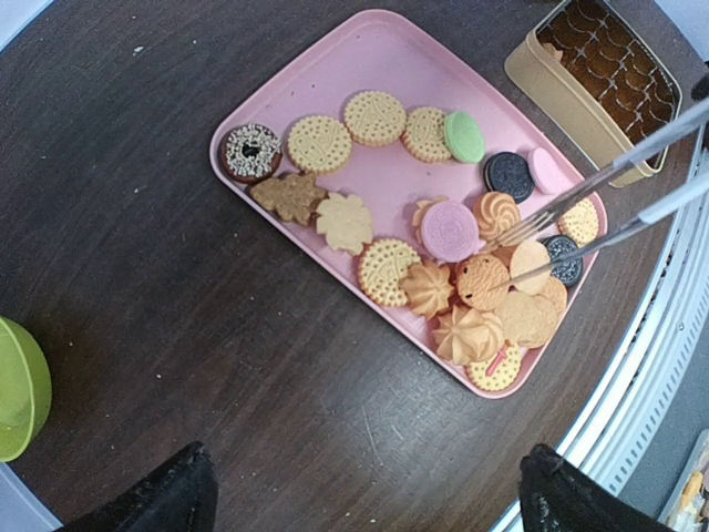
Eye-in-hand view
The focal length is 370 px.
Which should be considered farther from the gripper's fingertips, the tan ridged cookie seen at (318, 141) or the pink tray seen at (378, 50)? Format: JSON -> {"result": "pink tray"}
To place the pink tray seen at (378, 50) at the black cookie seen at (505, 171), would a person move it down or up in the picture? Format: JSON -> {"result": "down"}
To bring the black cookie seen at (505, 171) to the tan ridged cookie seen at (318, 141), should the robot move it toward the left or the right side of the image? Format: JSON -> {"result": "left"}
